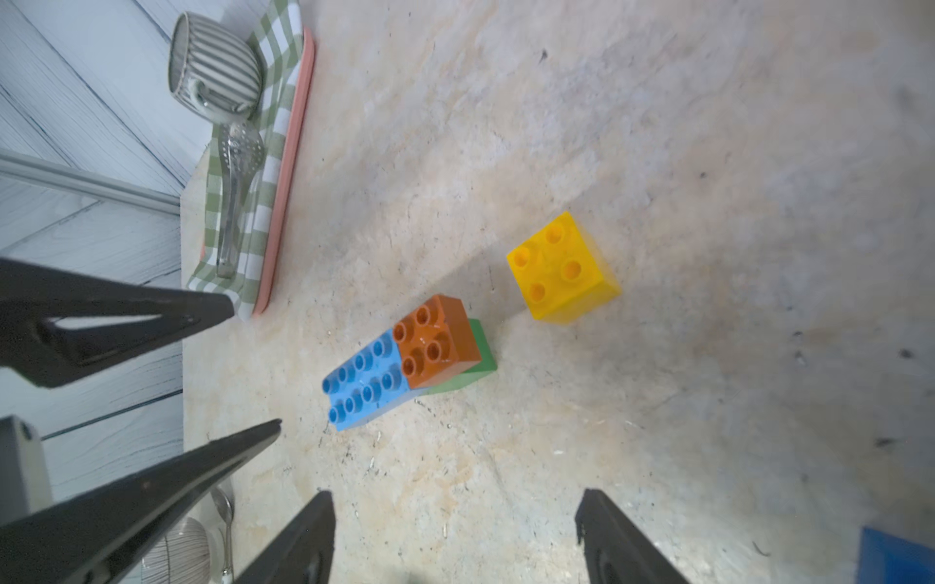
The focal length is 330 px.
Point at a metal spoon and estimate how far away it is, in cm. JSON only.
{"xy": [222, 501], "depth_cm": 40.2}
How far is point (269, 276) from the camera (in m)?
0.361
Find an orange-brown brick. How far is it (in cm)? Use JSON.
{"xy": [433, 335], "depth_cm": 14.7}
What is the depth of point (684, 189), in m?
0.142
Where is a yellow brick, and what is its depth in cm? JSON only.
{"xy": [563, 274], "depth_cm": 12.9}
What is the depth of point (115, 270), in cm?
61.3
